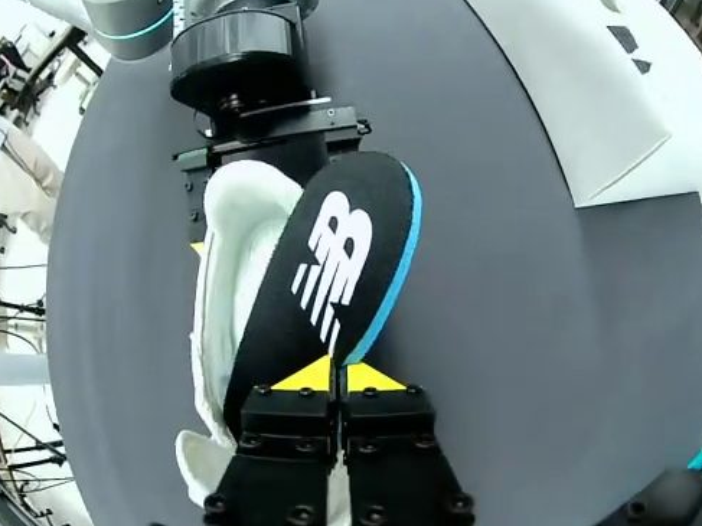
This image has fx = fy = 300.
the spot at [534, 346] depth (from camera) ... 20.9 cm
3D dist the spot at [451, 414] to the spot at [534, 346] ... 8.6 cm
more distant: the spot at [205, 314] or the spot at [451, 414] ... The spot at [451, 414]
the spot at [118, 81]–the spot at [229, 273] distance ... 50.9 cm
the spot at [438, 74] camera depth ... 26.4 cm
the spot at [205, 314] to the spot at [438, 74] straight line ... 30.7 cm
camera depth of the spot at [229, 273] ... 15.9 cm
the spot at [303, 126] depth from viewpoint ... 16.5 cm
